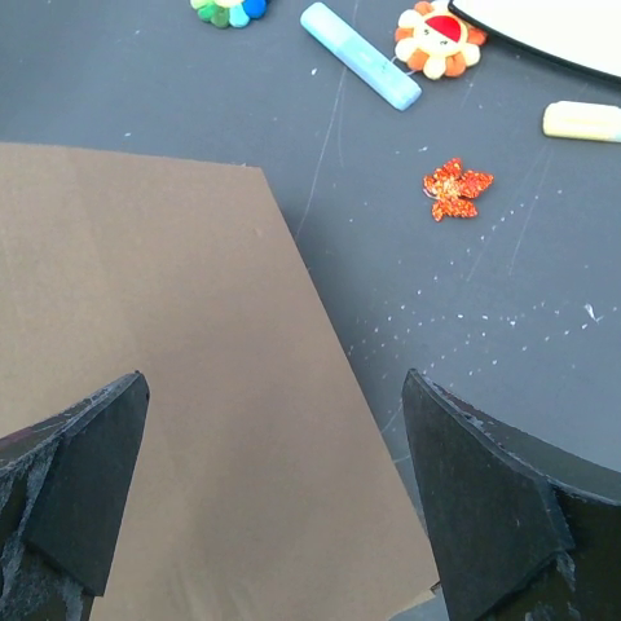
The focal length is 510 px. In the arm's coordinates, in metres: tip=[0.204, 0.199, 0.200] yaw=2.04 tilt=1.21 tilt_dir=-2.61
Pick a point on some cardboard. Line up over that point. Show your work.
Cardboard: pixel (44, 272)
Spot straight below the gripper: (310, 426)
Gap right in the image ≈ -0.103 m
Gap up in the image ≈ 0.056 m
Image right, in the arm's axes = (cos(yaw), sin(yaw)) = (cos(2.04), sin(2.04)) = (-0.452, 0.892)
Image up, in the arm's axes = (-sin(yaw), cos(yaw)) = (-0.892, -0.452)
Move = gap right · image right + gap up · image up = -0.103 · (-0.452, 0.892) + 0.056 · (-0.892, -0.452) = (-0.003, -0.117) m
Goal = tip + move = (0.204, 0.199) + (-0.003, -0.117) = (0.201, 0.082) m
Distance to move = √((-0.003)² + (-0.117)²) = 0.117 m
Already lined up (within 0.02 m)? 0.117 ≥ 0.02, so no
